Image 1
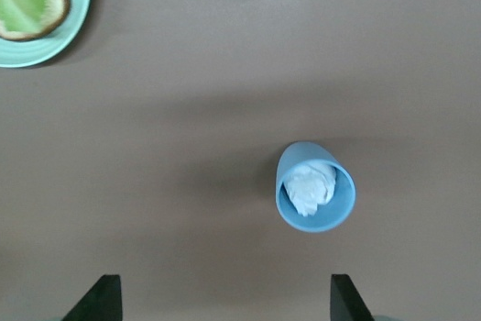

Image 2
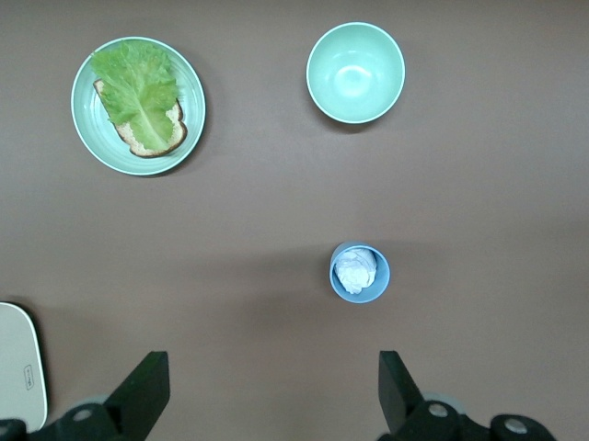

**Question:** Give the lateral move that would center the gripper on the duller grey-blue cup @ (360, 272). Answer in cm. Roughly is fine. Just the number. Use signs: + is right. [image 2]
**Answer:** 10

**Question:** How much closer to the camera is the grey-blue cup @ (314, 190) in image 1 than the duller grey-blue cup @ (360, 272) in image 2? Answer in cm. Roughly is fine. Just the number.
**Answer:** 12

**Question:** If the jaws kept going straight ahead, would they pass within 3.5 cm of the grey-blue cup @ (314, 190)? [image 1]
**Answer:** no

